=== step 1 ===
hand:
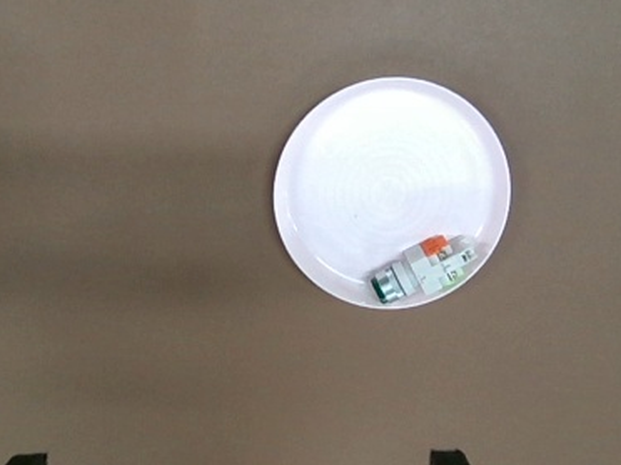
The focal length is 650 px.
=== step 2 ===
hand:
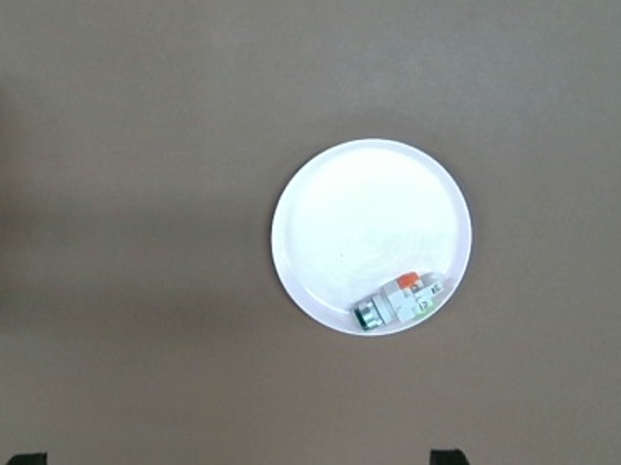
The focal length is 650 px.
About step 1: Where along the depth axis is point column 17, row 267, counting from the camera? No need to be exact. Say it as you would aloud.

Twenty-one inches.

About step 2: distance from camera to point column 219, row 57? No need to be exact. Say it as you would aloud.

Twenty-three inches.

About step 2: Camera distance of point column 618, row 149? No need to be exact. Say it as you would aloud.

Twenty-four inches.

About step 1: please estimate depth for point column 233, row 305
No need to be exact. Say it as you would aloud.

Twenty-two inches.

